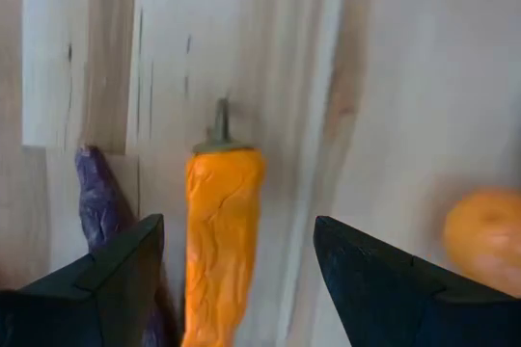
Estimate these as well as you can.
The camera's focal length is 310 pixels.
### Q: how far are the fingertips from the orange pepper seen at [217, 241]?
about 13 mm

